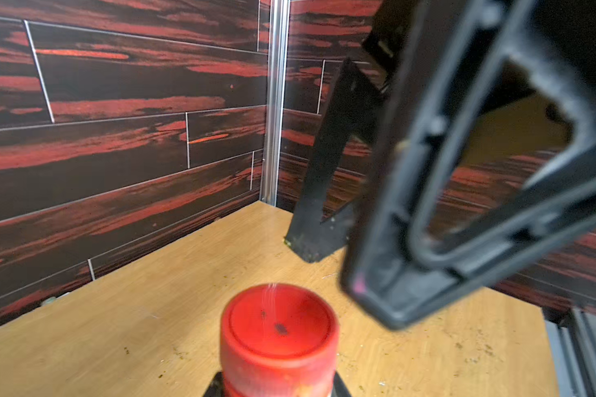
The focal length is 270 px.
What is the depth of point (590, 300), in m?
0.50
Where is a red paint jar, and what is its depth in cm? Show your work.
Pixel: (278, 323)
Edge pixels: (223, 373), (333, 377)
Size in the image = sqrt((333 - 223)**2 + (377 - 373)**2) = 110 px
Physical size ~ 2.8 cm
Depth = focal length * physical size / size in the image = 270 * 2.8 / 110 = 6.9 cm
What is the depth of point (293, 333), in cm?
6.8
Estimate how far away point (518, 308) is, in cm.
52.2
